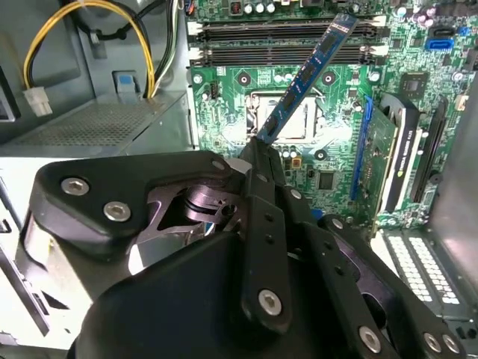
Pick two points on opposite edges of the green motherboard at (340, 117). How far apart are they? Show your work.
Actual size ≈ 24.6 cm
Opposite edges: (193, 117), (459, 117)
Size in pixels = 459 − 193 = 266 px
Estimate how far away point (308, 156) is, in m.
0.301
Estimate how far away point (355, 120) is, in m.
0.276
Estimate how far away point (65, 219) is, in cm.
6.6
